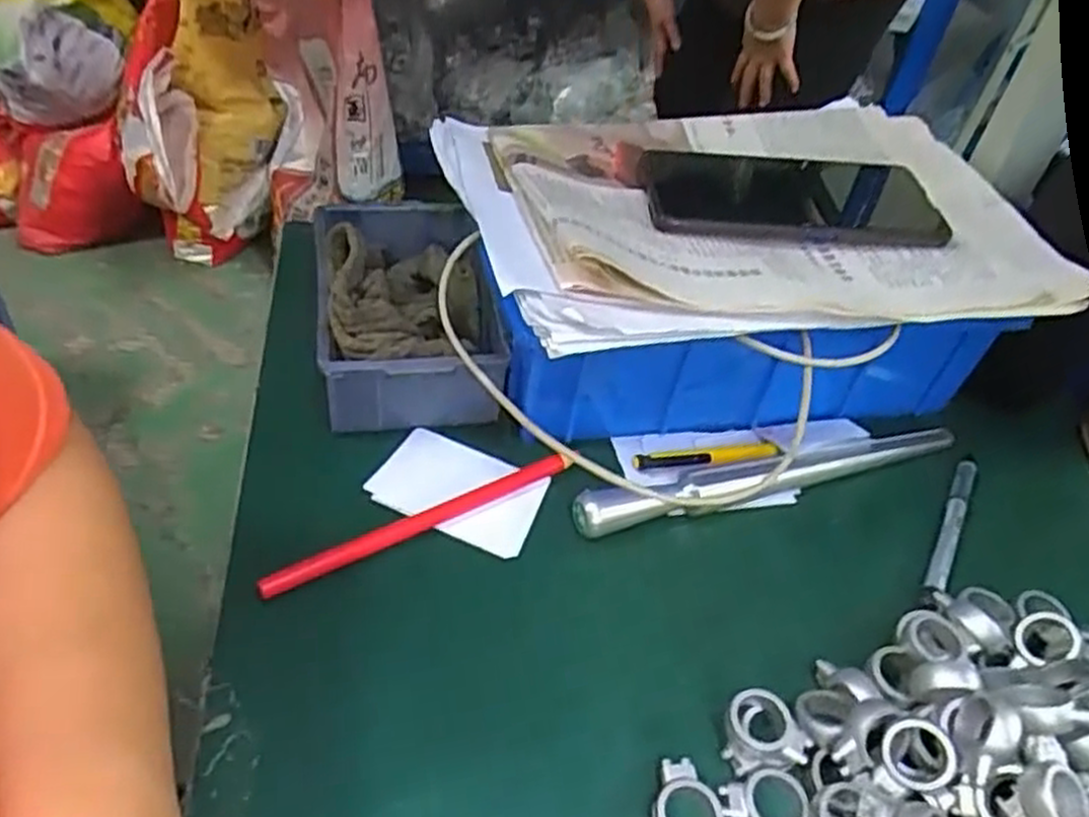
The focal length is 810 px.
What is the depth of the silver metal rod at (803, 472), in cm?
43.0
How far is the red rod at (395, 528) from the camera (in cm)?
39.1
